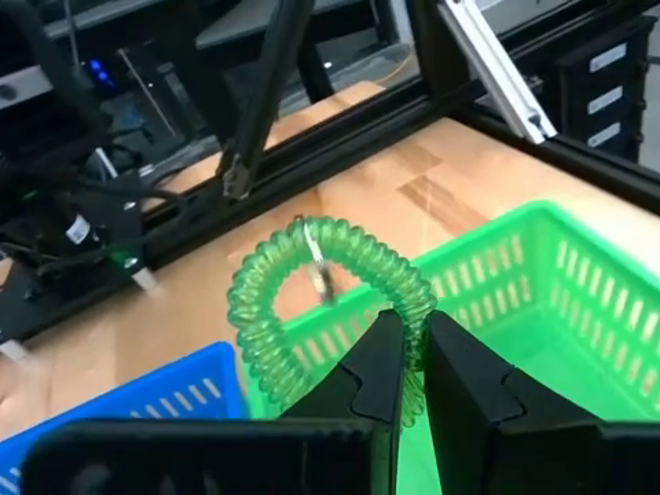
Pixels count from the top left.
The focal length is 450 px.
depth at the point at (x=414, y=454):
19 centimetres
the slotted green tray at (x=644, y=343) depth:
16 centimetres
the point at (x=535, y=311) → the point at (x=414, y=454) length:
9 centimetres
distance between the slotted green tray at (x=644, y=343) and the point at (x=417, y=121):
29 centimetres
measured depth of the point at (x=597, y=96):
44 centimetres
